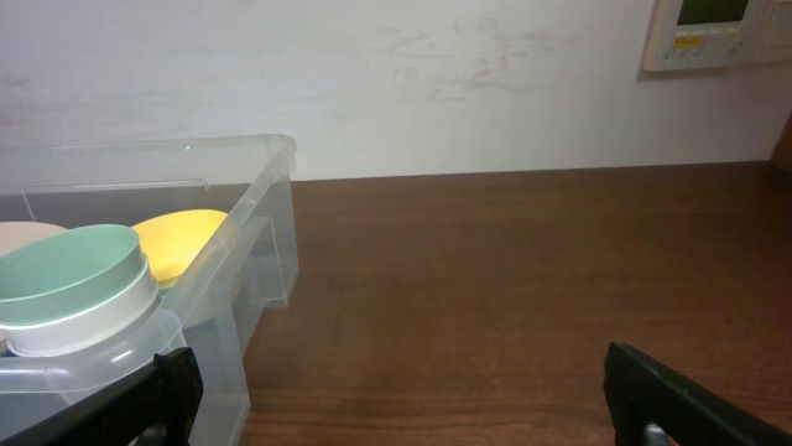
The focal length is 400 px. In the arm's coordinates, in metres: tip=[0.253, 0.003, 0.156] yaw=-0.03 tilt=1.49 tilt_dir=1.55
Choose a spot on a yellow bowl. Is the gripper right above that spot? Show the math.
Yellow bowl: pixel (175, 234)
Where the gripper would land: below the picture
Error right in the picture ≈ -0.218 m
Error up in the picture ≈ 0.263 m
Picture right, in the arm's axes = (cos(yaw), sin(yaw)) = (cos(-0.03), sin(-0.03)) = (1.000, -0.030)
Picture up, in the arm's axes = (-sin(yaw), cos(yaw)) = (0.030, 1.000)
Move = error right × picture right + error up × picture up = -0.218 × (1.000, -0.030) + 0.263 × (0.030, 1.000) = (-0.210, 0.270) m
Target = tip + move = (0.253, 0.003) + (-0.210, 0.270) = (0.043, 0.273) m
Distance to move = √((-0.210)² + 0.270²) = 0.342 m
Lined up (within 0.02 m)? 0.342 ≥ 0.02, so no
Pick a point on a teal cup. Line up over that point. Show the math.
Teal cup: pixel (64, 273)
Where the gripper would land: below the picture
Error right in the picture ≈ -0.206 m
Error up in the picture ≈ 0.130 m
Picture right, in the arm's axes = (cos(yaw), sin(yaw)) = (cos(-0.03), sin(-0.03)) = (1.000, -0.030)
Picture up, in the arm's axes = (-sin(yaw), cos(yaw)) = (0.030, 1.000)
Move = error right × picture right + error up × picture up = -0.206 × (1.000, -0.030) + 0.130 × (0.030, 1.000) = (-0.202, 0.136) m
Target = tip + move = (0.253, 0.003) + (-0.202, 0.136) = (0.051, 0.139) m
Distance to move = √((-0.202)² + 0.136²) = 0.244 m
Lined up before moving (within 0.02 m)? 0.244 ≥ 0.02, so no
